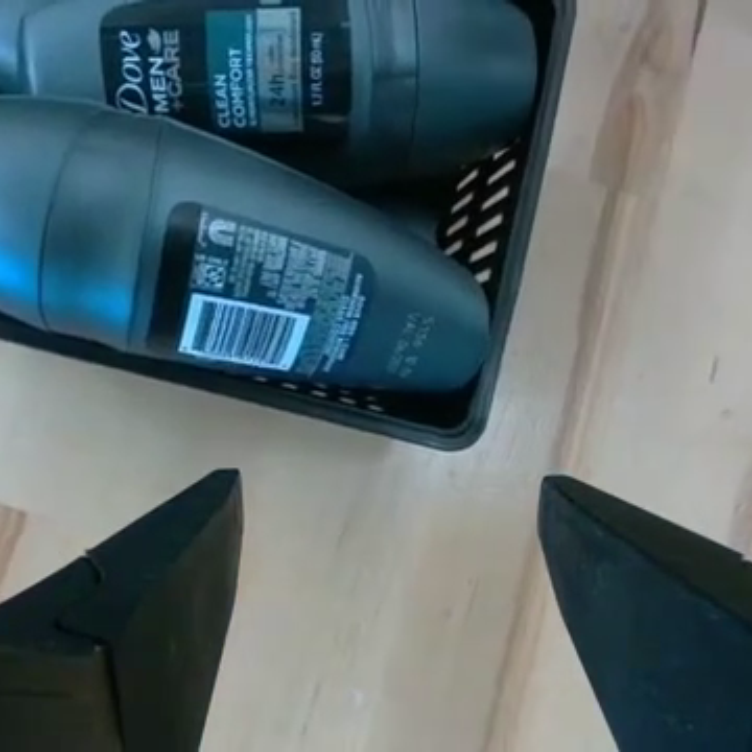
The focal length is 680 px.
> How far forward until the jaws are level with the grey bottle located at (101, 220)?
Approx. 1 inch.
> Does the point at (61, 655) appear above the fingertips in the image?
No.
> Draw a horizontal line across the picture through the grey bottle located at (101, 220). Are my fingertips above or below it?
The fingertips appear below the grey bottle located at (101, 220) in the picture.
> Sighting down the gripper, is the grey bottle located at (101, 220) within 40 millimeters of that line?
No
